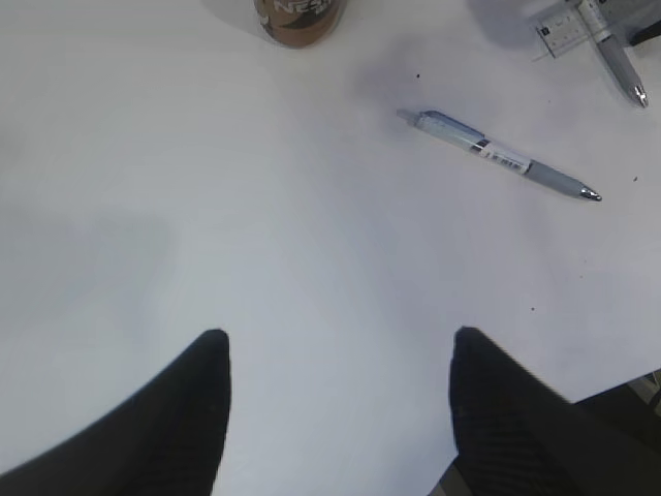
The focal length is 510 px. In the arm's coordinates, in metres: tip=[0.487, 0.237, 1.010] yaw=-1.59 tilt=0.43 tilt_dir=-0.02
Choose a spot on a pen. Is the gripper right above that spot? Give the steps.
Pen: at (435, 123)
Where the gripper would land: (336, 298)
Error right in the image: about 0.068 m
Error up in the image: about 0.121 m
Image right, in the arm's axes = (cos(yaw), sin(yaw)) = (cos(-1.59), sin(-1.59)) = (-0.019, -1.000)
Image up, in the arm's axes = (-sin(yaw), cos(yaw)) = (1.000, -0.019)
Move = error right * image right + error up * image up = 0.068 * (-0.019, -1.000) + 0.121 * (1.000, -0.019) = (0.120, -0.070) m
Target = tip + move = (0.487, 0.237) + (0.120, -0.070) = (0.607, 0.167) m
Length of the move = sqrt(0.120^2 + (-0.070)^2) = 0.139 m
Lined up (within 0.02 m)? 0.139 >= 0.02, so no
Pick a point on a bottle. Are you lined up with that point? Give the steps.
Bottle: at (294, 23)
Where the gripper would land: (336, 298)
Error right in the image: about -0.026 m
Error up in the image: about 0.175 m
Image right, in the arm's axes = (cos(yaw), sin(yaw)) = (cos(-1.59), sin(-1.59)) = (-0.019, -1.000)
Image up, in the arm's axes = (-sin(yaw), cos(yaw)) = (1.000, -0.019)
Move = error right * image right + error up * image up = -0.026 * (-0.019, -1.000) + 0.175 * (1.000, -0.019) = (0.175, 0.023) m
Target = tip + move = (0.487, 0.237) + (0.175, 0.023) = (0.662, 0.260) m
Length of the move = sqrt(0.175^2 + 0.023^2) = 0.177 m
Lined up (within 0.02 m)? 0.177 >= 0.02, so no
